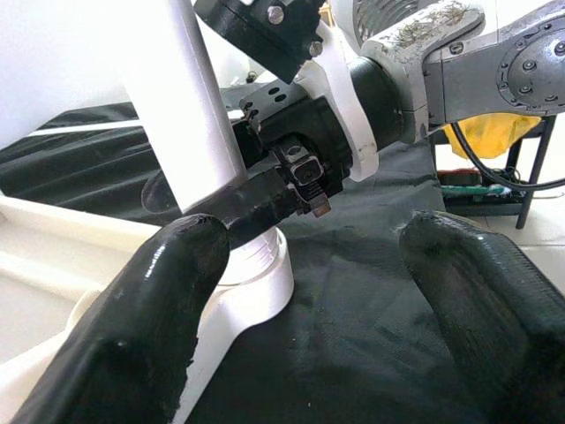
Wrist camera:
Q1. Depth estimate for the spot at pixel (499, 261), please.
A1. 0.064 m

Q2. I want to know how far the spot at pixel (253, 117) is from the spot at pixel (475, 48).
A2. 0.091 m

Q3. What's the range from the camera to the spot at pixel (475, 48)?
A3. 0.138 m

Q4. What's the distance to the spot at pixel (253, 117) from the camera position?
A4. 0.146 m

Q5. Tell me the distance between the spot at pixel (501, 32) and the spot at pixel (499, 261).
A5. 0.114 m

